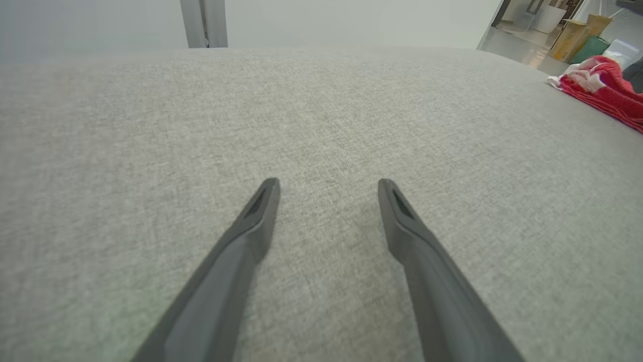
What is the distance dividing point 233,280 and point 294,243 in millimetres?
27

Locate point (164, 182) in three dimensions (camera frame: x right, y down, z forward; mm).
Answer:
(-63, 4, 97)

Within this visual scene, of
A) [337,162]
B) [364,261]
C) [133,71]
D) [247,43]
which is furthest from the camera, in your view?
[247,43]

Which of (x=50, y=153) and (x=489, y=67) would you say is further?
(x=489, y=67)

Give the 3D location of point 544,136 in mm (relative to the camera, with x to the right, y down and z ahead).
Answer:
(181, -30, 192)

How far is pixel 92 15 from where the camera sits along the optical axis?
36.7 cm

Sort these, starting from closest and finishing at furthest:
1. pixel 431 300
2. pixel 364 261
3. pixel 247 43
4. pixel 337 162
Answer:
pixel 431 300 < pixel 364 261 < pixel 337 162 < pixel 247 43

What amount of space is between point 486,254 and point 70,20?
23.34 inches

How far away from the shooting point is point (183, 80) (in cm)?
16.4

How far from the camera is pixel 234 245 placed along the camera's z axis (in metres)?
0.071

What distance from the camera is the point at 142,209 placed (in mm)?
87

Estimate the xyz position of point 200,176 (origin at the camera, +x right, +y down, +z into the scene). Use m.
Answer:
(-0.051, 0.001, 0.103)

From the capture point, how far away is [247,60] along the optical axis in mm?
209

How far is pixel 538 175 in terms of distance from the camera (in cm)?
14.8

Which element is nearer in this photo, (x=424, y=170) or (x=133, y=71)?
(x=424, y=170)

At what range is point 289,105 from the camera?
15.7 centimetres

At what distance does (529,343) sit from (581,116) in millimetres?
298

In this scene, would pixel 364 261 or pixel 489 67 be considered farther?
pixel 489 67

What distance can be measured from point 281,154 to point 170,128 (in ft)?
0.191

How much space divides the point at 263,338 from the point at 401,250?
0.049 meters

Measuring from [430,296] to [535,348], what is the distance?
0.051m

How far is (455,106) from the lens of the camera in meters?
0.199

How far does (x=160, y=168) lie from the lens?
4.04 inches
